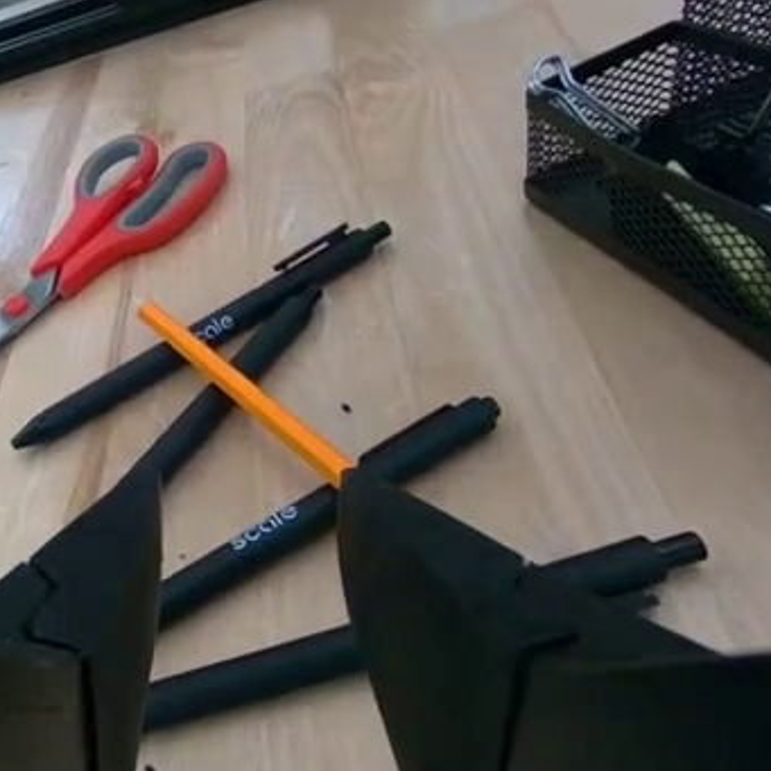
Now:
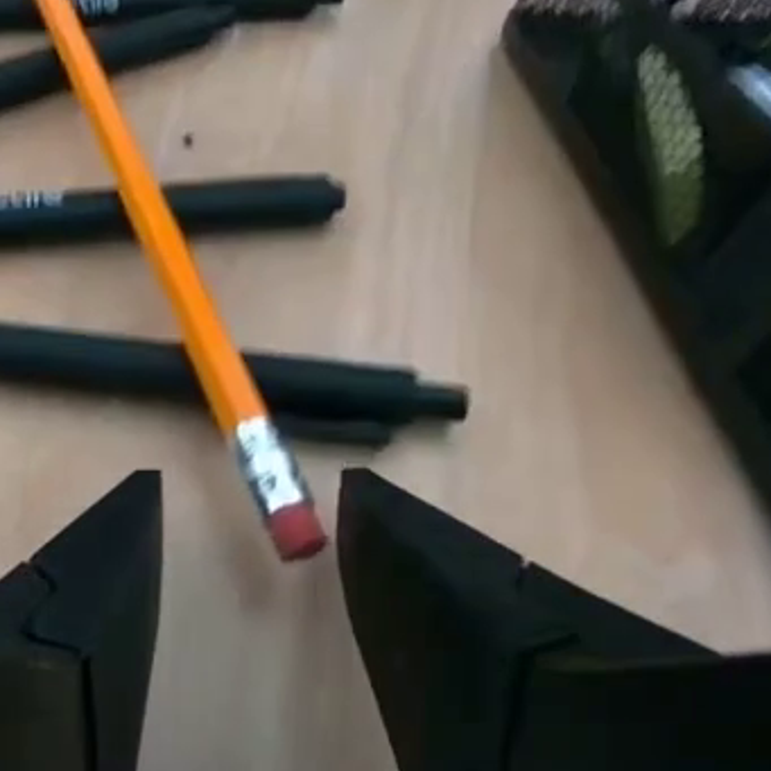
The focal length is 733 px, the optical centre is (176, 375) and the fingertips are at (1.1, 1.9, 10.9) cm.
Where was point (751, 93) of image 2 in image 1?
out of view
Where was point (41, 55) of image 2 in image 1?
[206, 392]
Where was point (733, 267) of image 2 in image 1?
out of view
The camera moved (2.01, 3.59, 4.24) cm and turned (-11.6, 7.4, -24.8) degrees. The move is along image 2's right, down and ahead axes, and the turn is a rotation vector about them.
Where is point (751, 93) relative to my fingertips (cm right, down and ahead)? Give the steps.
Match in image 1: out of view, so can't triangulate
Depth ≈ 12.3 cm
Right of the camera ≈ 9.8 cm
Down from the camera ≈ -4.8 cm
Offset = (right, down, depth) − fingertips = (9.8, -4.8, 12.3) − (1.1, 1.9, 10.9) = (8.7, -6.7, 1.4) cm
Between the fingers? no
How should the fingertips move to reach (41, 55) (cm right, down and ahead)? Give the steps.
Match in image 1: (206, 392)
Lens distortion: small
With the camera's turn undone = (206, 392) rotated by (11.6, -7.4, 24.8) degrees = (136, 237)
Shift in y = 237 − 55 = 182 px
Pixels from centre = 237 − 375 = -138 px
Depth = (focal length × move down − pixels from centre × move ahead) ÷ shift = (733 × 3.59 − (-138) × 4.24) ÷ 182 = (2631.47 − (-585.12)) ÷ 182 = 3216.59 ÷ 182 = 17.7 cm
Right of the camera = (x − centre x) × depth ÷ focal length = (41 − 176) × 17.7 ÷ 733 = -3.3 cm
Down from the camera = (y − centre y) × depth ÷ focal length = (55 − 375) × 17.7 ÷ 733 = -7.7 cm
Offset = (right, down, depth) − fingertips = (-3.3, -7.7, 17.7) − (1.1, 1.9, 10.9) = (-4.4, -9.6, 6.8) cm
Between the fingers? no
